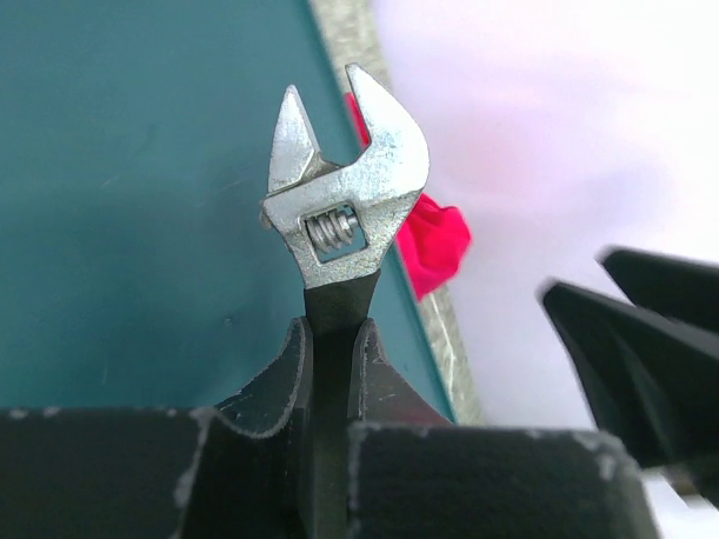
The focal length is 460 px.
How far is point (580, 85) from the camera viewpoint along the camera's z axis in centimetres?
46.6

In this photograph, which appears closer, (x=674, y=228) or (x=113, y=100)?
(x=113, y=100)

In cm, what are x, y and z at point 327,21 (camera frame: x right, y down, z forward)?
(-3.4, -26.2, 48.8)

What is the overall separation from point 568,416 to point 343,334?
57.6cm

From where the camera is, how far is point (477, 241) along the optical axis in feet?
1.950

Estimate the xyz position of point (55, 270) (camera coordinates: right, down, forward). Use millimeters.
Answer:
(-99, 0, 149)

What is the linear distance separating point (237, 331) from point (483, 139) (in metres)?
0.441

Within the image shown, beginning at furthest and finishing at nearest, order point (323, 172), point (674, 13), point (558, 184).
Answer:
point (558, 184)
point (674, 13)
point (323, 172)

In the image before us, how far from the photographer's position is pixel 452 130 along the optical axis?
56.4 cm

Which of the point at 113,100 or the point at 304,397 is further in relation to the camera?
the point at 113,100

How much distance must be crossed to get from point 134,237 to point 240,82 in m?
0.088

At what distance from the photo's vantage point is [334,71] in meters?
0.250

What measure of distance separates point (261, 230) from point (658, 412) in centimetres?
17.5

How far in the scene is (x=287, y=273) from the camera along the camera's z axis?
0.218m

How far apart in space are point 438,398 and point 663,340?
0.155 meters

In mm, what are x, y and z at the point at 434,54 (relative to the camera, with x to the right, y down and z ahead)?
(89, -254, 546)

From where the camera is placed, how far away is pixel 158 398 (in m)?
0.169

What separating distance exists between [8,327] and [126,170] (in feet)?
0.215

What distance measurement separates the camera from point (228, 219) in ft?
0.649

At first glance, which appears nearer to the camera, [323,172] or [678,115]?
[323,172]

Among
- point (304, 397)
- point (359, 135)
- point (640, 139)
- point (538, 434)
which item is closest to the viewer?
point (538, 434)

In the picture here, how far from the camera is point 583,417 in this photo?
0.587 metres

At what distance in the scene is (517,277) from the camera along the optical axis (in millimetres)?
578
